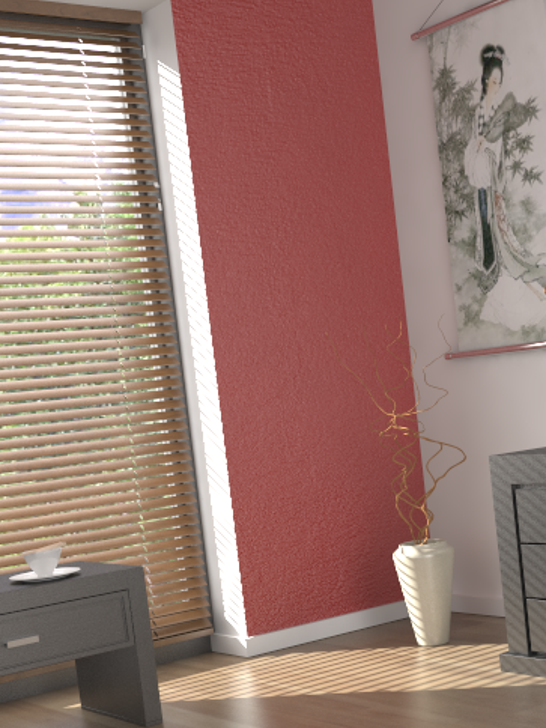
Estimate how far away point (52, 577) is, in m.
3.479
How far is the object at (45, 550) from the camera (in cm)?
346.4
